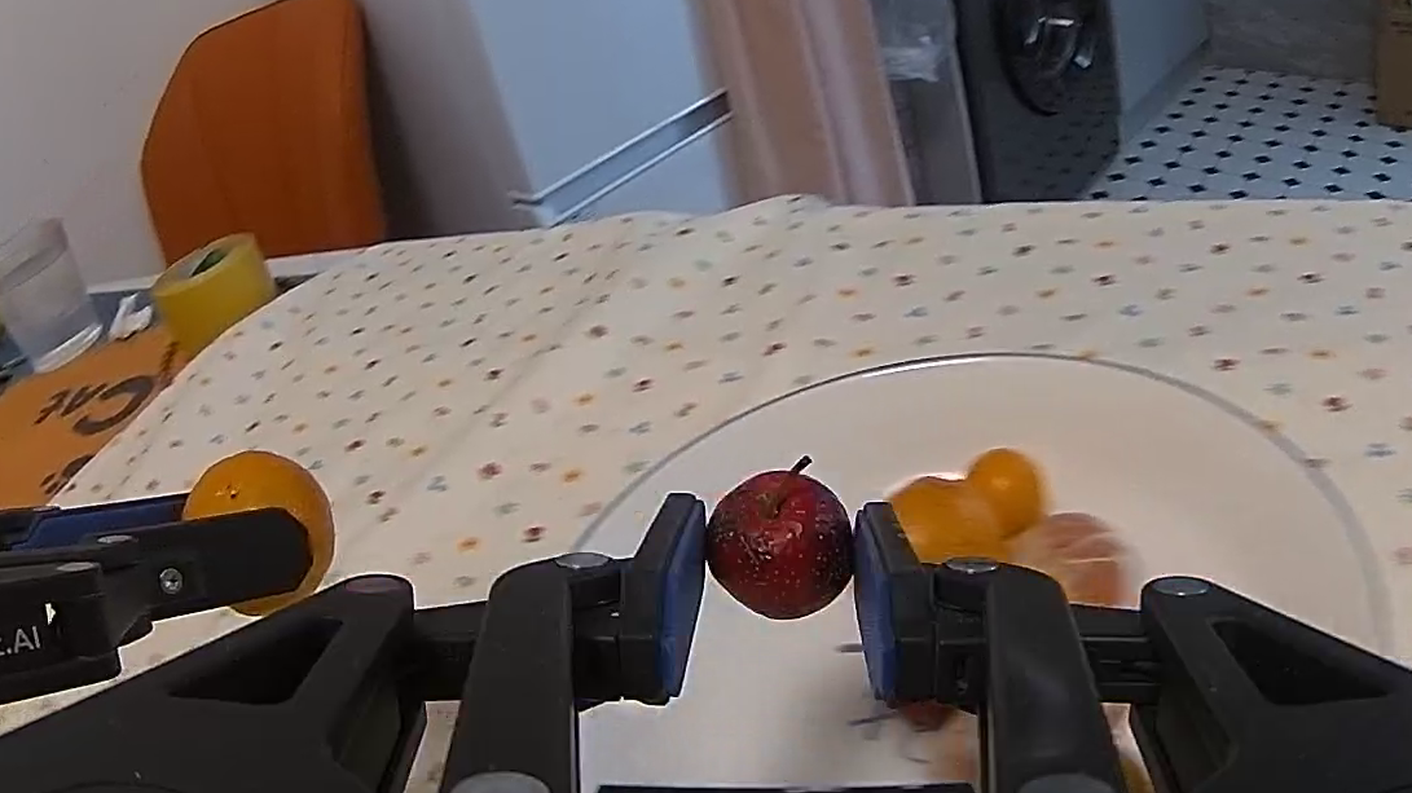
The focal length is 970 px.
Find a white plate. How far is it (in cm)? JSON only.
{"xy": [1200, 494], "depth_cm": 24.0}
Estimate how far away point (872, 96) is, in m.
1.353
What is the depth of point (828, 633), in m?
0.255
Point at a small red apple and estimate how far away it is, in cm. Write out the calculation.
Pixel: (783, 529)
Edge pixels: (724, 585), (841, 504)
Span in pixels = √((841 − 724)² + (585 − 504)²) = 142 px
Physical span ≈ 2.0 cm
Depth = focal length × physical span / span in pixels = 970 × 2.0 / 142 = 13.7 cm
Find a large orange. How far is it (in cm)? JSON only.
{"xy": [237, 483], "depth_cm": 19.4}
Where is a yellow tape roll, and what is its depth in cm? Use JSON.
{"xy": [223, 283], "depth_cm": 53.0}
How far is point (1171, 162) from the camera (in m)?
2.062
